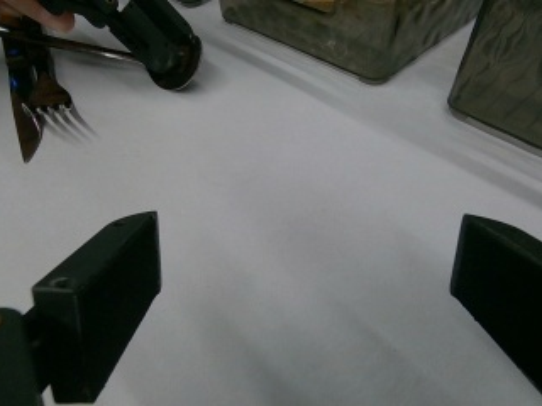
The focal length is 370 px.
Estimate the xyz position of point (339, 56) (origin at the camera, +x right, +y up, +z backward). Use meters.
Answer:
(0.041, 0.088, -0.221)

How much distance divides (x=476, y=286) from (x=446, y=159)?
0.10 m

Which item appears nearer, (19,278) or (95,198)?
(19,278)

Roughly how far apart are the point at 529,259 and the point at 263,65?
204mm

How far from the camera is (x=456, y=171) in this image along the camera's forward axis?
16.9 cm

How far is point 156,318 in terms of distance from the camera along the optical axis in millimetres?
135

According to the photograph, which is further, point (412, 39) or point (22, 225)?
point (412, 39)

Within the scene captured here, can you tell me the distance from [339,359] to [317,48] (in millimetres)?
184

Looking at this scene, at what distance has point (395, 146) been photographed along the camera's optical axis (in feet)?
0.60

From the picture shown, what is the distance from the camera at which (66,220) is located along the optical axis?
0.17 meters

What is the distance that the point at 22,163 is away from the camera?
19.8cm

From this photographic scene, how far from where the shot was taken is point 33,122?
0.711 ft

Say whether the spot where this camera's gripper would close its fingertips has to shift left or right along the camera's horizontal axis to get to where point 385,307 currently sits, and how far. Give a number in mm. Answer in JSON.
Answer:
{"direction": "right", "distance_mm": 32}

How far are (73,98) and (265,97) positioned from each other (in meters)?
0.12

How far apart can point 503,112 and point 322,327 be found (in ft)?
0.44

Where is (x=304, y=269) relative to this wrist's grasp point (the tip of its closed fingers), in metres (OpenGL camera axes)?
(0.005, -0.019, -0.031)

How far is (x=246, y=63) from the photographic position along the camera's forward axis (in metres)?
0.24

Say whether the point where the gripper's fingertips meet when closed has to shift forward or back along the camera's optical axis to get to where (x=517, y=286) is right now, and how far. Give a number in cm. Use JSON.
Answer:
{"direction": "back", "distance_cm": 3.8}

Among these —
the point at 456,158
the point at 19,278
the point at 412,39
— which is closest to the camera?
the point at 19,278

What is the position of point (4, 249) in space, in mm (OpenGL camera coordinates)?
(-118, -21, -161)

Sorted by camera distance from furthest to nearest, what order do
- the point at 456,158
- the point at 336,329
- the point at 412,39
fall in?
the point at 412,39 → the point at 456,158 → the point at 336,329

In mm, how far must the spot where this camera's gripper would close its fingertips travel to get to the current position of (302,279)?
37

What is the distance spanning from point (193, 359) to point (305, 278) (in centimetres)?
4.9

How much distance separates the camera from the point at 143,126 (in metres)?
0.21

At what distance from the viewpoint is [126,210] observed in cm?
17.0

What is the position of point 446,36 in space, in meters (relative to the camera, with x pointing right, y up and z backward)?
(0.115, 0.110, -0.241)

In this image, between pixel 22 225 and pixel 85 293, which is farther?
pixel 22 225
